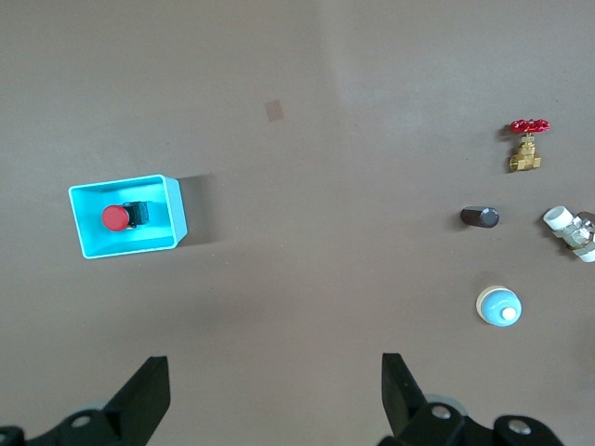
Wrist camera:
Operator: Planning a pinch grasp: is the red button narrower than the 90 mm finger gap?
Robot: Yes.
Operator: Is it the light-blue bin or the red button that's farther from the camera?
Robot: The light-blue bin.
